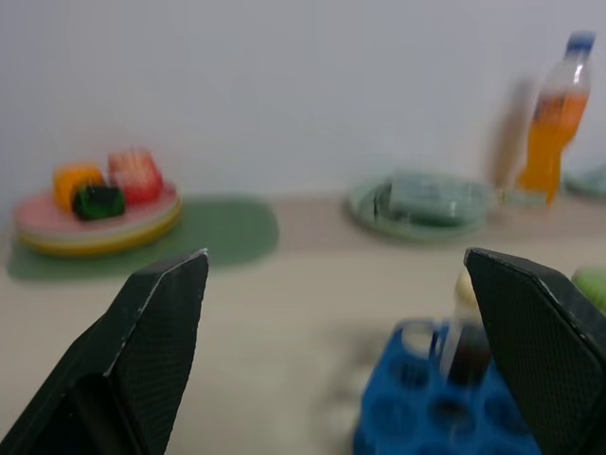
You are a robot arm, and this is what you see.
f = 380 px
A string stretched from pixel x=80, y=211 to pixel x=79, y=171 would measure 0.08 meters.
From where the picture was taken, pixel x=299, y=416 is about 0.26 meters away.
The camera is separated from pixel x=80, y=211 by 0.45 meters.
Along the camera's viewing axis, pixel x=507, y=268 is 0.08 meters out.
When pixel x=535, y=137 and pixel x=387, y=409 are compared by camera distance, the farther is pixel x=535, y=137.
The distance from the camera to pixel x=382, y=220 is 0.51 meters.
The distance between the lens and pixel x=79, y=171 is 0.49 meters.
